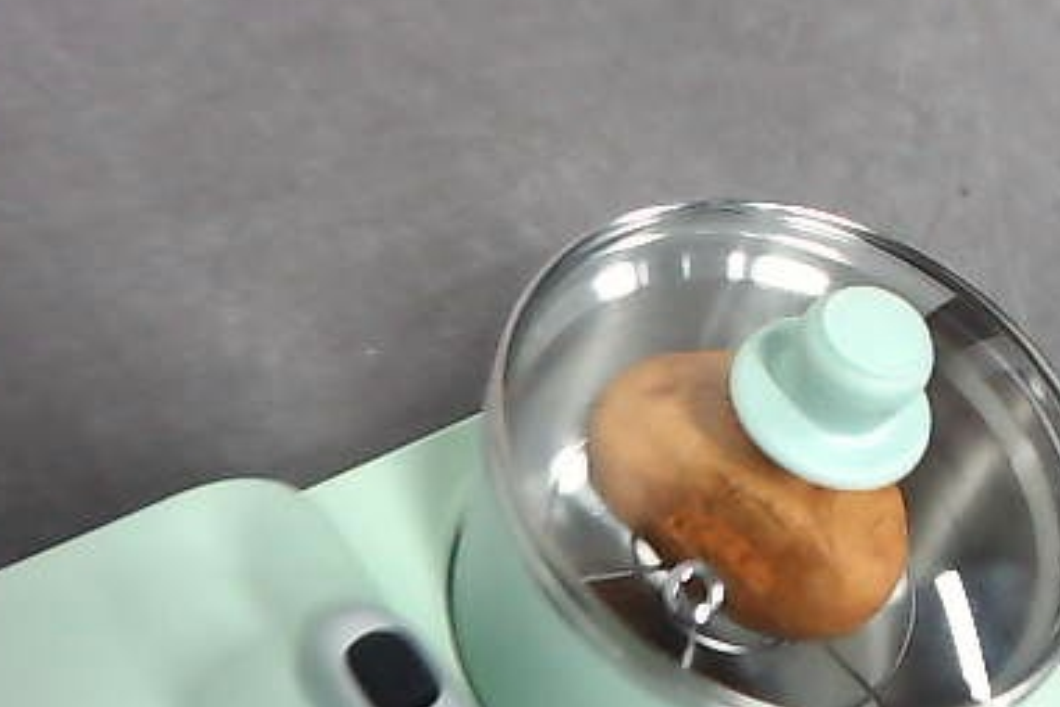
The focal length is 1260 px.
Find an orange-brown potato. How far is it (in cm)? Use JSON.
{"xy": [808, 558], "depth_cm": 30.4}
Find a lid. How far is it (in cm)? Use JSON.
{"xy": [752, 279], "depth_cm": 36.1}
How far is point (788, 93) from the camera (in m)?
0.618
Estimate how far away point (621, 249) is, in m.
0.337
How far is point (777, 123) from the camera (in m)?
0.604
